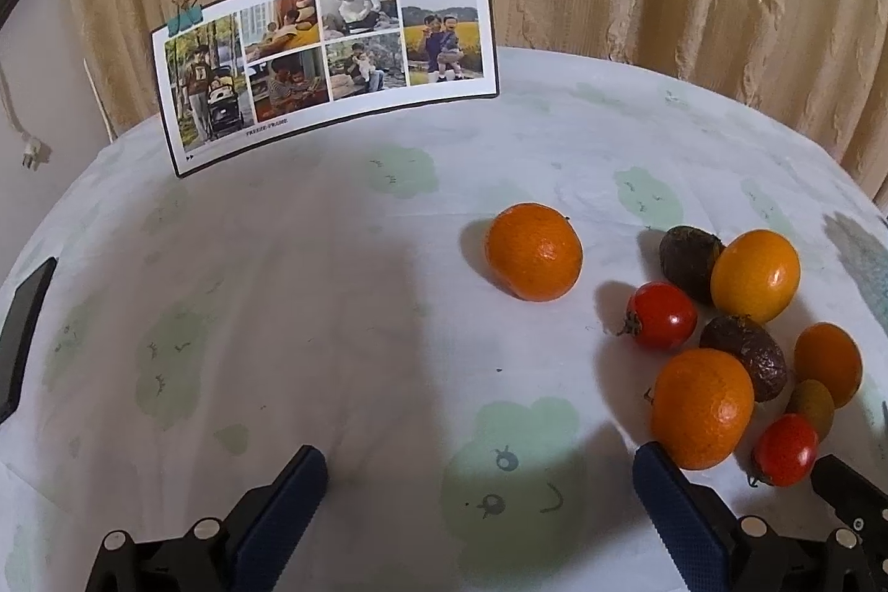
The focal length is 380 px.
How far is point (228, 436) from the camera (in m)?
0.12
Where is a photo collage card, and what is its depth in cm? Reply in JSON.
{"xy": [339, 42], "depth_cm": 22.1}
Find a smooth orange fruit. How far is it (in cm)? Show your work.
Position in the image: (532, 247)
Edge pixels: (498, 215), (571, 287)
Apparent span = √((571 - 498)² + (287 - 215)²) = 103 px
True span ≈ 3.9 cm
Distance = focal length × true span / apparent span = 380 × 3.9 / 103 = 14.4 cm
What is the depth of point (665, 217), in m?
0.20
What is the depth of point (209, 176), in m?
0.22
